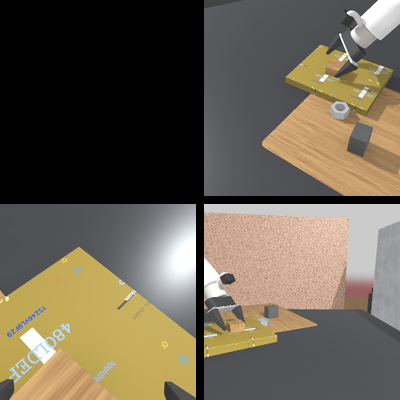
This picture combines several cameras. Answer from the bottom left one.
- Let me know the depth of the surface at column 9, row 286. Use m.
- 0.187 m or so.
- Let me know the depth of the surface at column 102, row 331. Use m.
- 0.150 m or so.
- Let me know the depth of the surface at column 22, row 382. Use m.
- 0.128 m or so.
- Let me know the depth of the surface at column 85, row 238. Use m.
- 0.226 m or so.
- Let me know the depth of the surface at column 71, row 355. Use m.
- 0.139 m or so.
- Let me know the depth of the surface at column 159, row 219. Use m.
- 0.254 m or so.
